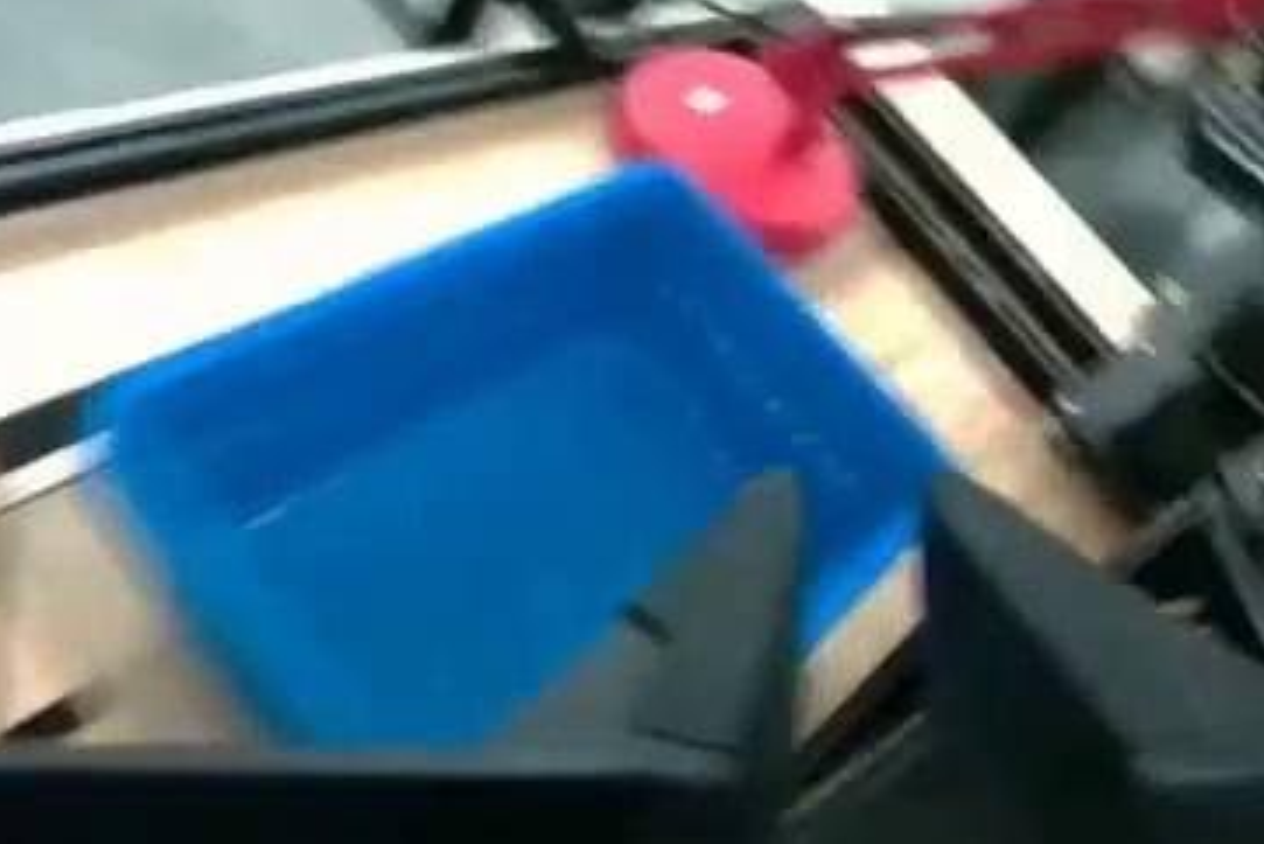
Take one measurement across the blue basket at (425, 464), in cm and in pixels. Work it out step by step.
Actual size ≈ 15.8 cm
Opposite edges: (188, 622), (850, 355)
Size in pixels = √((850 - 188)² + (622 - 355)²) = 714 px
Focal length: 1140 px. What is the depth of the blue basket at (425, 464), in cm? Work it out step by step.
Depth = focal length · actual size / size in pixels = 1140 · 15.8 / 714 = 25.2 cm
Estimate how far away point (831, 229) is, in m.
0.638
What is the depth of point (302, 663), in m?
0.189
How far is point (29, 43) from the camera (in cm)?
151.0
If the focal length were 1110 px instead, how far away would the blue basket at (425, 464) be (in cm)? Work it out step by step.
Depth = focal length · actual size / size in pixels = 1110 · 15.8 / 714 = 24.6 cm
